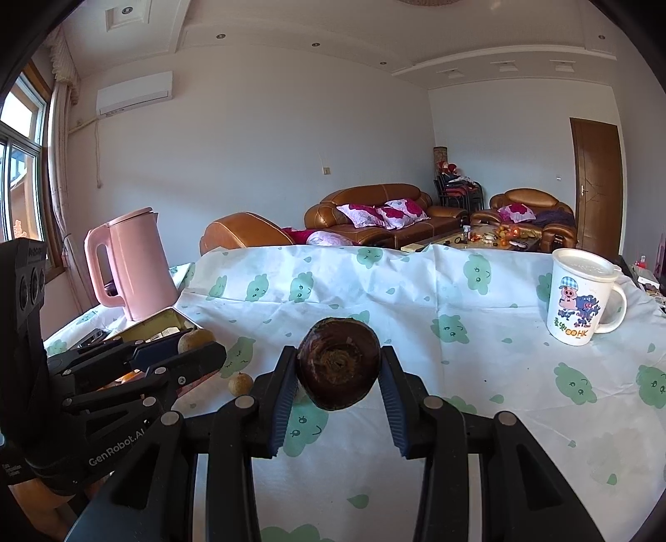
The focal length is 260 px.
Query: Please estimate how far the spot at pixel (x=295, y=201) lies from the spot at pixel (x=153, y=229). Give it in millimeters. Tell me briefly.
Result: approx 2450 mm
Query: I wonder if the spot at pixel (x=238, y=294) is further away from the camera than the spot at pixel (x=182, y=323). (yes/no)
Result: Yes
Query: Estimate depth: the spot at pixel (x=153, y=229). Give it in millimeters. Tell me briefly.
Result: I'd estimate 422 mm.
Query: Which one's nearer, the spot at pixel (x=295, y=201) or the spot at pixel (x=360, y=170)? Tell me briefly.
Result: It looks like the spot at pixel (x=295, y=201) is nearer.
